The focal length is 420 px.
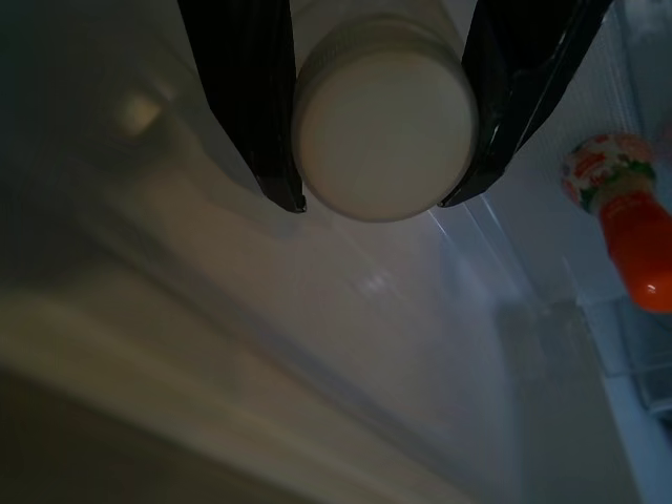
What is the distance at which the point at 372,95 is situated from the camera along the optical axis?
0.072 meters

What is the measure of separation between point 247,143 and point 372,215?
2.9cm

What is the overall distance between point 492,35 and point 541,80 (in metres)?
0.011

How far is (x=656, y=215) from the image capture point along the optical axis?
20.3cm

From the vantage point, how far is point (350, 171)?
0.081 meters

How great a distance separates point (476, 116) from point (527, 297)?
0.981 ft

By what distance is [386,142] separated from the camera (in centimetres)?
7.7

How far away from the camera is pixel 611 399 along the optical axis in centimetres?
26.7

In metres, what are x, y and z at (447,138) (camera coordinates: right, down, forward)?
(0.021, -0.023, 0.077)

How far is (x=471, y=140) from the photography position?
3.09 inches

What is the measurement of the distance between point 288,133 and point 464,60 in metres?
0.039

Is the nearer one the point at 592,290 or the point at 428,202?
the point at 428,202

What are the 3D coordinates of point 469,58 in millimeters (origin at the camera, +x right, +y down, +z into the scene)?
(26, -39, 79)

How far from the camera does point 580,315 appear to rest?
313 mm

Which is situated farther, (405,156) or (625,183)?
(625,183)

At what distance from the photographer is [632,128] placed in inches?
9.64

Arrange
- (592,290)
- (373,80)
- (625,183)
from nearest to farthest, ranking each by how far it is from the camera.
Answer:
(373,80), (625,183), (592,290)

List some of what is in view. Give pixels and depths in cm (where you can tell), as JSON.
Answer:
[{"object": "white lid", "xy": [384, 131], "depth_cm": 7.6}, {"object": "orange-capped bottle", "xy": [624, 226]}]
